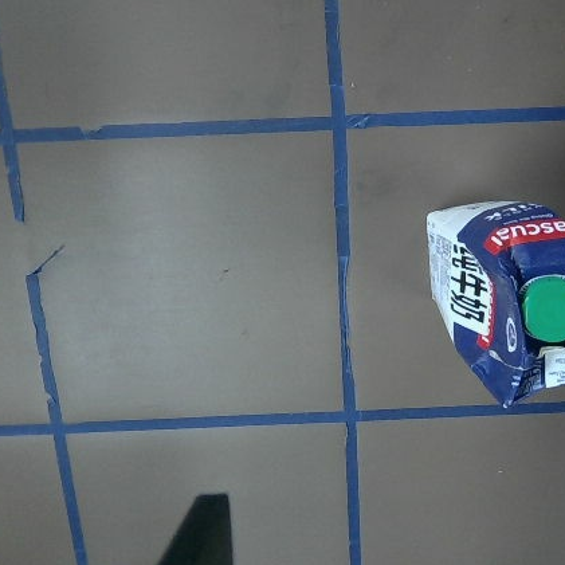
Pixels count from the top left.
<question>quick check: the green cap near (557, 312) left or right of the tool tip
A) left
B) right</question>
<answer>B</answer>
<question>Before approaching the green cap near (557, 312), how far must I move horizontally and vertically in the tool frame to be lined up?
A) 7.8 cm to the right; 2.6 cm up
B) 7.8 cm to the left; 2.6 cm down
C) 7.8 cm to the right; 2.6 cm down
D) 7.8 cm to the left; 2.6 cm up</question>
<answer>A</answer>
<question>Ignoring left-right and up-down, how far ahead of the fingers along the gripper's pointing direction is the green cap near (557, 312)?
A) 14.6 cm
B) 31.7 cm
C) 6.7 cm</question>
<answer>A</answer>
